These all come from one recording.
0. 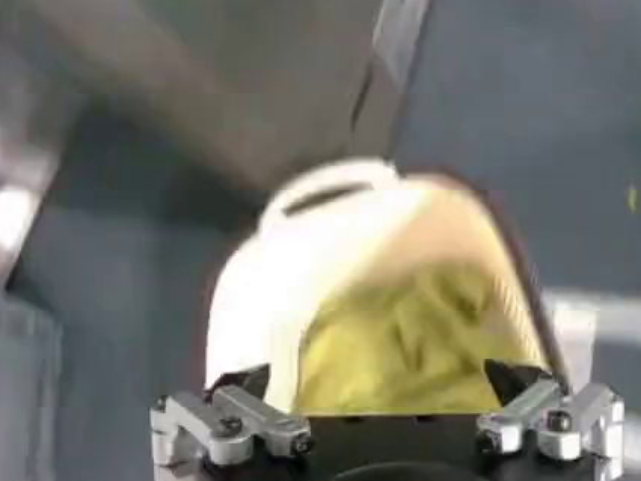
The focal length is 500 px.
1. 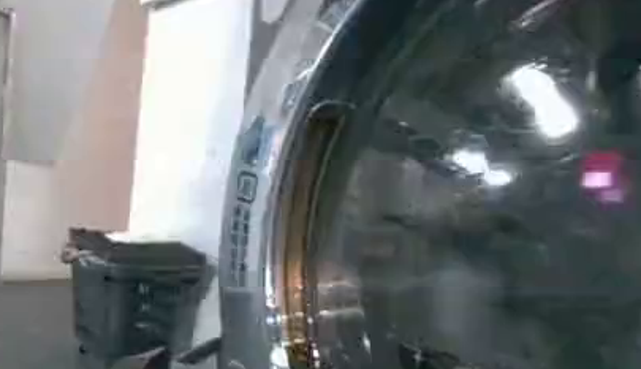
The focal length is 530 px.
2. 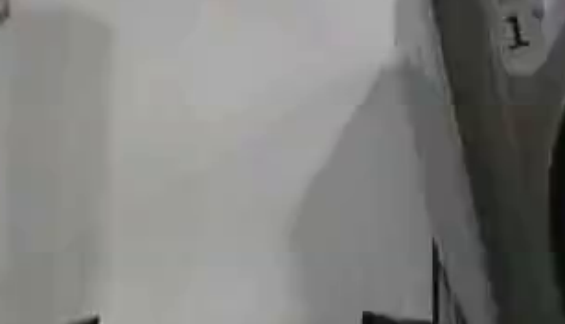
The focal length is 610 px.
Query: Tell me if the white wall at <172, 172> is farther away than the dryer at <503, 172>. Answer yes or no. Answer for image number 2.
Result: Yes.
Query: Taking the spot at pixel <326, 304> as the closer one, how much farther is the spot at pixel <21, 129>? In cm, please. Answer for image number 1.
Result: Something like 99.2 cm.
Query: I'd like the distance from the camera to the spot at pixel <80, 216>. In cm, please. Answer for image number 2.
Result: 152.5 cm, roughly.
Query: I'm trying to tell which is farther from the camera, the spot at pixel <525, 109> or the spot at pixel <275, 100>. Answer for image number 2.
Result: The spot at pixel <275, 100>.
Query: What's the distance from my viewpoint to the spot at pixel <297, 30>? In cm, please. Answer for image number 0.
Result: Close to 50.7 cm.
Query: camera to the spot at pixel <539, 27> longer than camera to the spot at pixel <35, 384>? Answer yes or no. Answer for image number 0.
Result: No.
